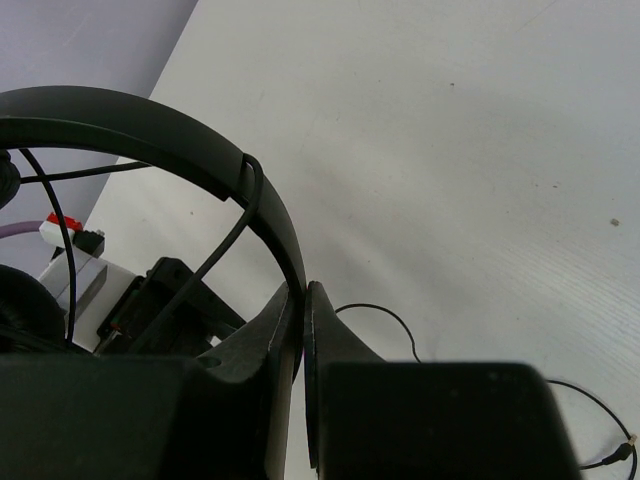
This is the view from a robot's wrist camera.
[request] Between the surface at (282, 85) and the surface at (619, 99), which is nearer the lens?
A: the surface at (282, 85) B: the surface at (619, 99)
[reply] B
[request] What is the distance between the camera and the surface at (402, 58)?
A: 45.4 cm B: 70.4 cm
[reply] A
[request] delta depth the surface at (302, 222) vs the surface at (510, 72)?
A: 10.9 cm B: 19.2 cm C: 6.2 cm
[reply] A
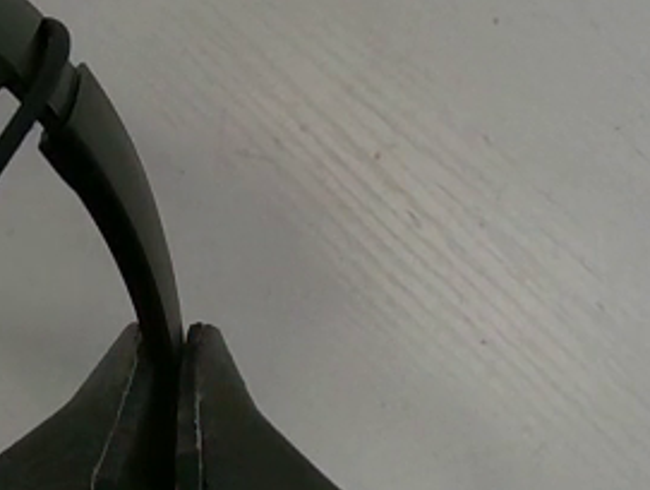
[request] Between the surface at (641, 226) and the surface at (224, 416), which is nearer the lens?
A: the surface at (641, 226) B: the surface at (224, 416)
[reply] B
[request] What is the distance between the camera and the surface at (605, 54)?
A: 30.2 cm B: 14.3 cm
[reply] A
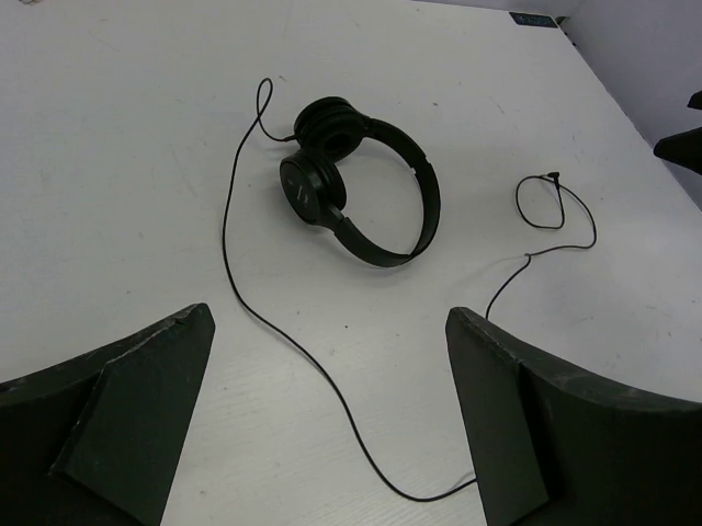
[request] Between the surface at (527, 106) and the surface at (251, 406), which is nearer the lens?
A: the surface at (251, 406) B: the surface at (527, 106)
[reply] A
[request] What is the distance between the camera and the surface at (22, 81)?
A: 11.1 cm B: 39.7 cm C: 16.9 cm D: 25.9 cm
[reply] B
